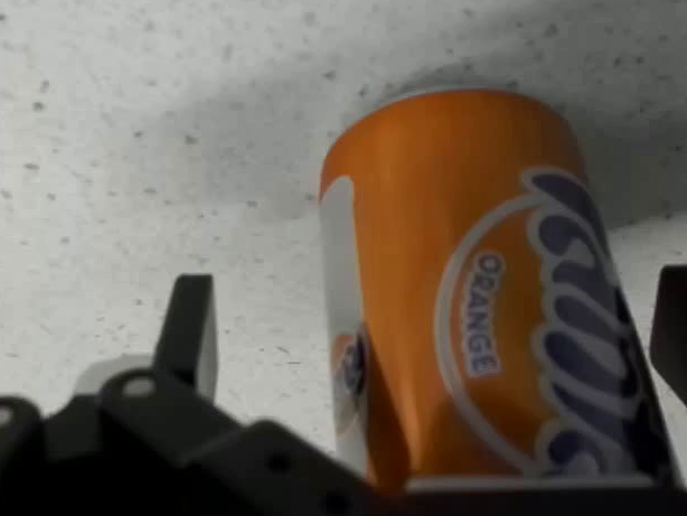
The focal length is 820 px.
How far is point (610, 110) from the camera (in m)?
0.175
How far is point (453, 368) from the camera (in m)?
0.133
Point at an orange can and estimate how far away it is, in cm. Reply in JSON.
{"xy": [463, 287], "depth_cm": 14.0}
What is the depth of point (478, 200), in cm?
14.8
